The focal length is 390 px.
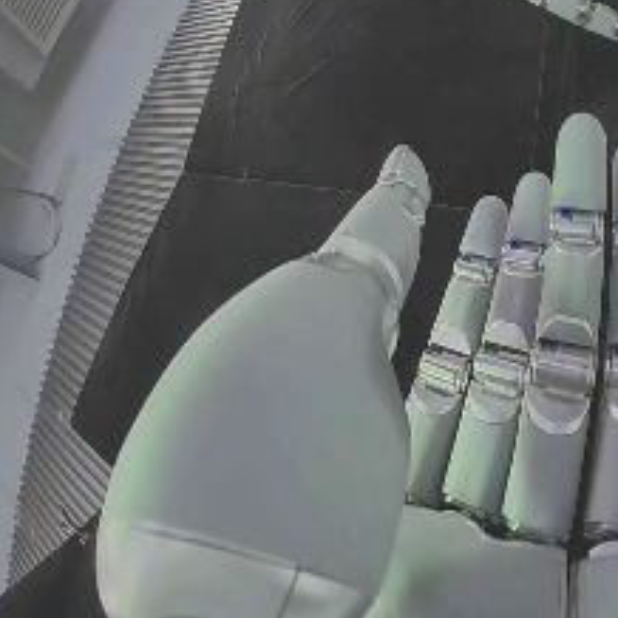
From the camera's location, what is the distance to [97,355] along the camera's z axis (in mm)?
1212

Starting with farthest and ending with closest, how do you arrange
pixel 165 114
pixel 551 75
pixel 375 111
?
pixel 165 114
pixel 375 111
pixel 551 75

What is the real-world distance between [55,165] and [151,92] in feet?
1.989

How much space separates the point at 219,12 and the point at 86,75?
2.723ft

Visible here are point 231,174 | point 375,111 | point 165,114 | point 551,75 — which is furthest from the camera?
point 165,114

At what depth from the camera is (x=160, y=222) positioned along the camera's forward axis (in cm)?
119.3

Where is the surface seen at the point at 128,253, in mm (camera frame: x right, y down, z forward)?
(-655, -153, 1313)

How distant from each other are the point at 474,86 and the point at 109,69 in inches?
68.65

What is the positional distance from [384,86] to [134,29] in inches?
59.87

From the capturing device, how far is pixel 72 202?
1566 mm

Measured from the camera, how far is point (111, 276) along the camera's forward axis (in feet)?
4.397

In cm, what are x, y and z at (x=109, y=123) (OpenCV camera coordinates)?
(-94.6, -66.9, 158.7)

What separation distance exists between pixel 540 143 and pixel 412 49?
1.273 ft

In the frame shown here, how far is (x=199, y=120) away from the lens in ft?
4.015

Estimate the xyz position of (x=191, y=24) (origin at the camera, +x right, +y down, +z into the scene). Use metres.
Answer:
(-0.547, -0.989, 1.478)

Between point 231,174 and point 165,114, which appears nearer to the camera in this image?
point 231,174

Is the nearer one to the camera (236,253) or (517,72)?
(517,72)

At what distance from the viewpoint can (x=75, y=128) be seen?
5.346 feet

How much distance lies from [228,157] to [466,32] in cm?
71.7

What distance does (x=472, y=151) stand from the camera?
2.323 feet

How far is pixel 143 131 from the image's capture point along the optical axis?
1446mm

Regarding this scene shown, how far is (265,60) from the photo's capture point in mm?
1106

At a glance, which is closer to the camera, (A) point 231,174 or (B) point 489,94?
(B) point 489,94
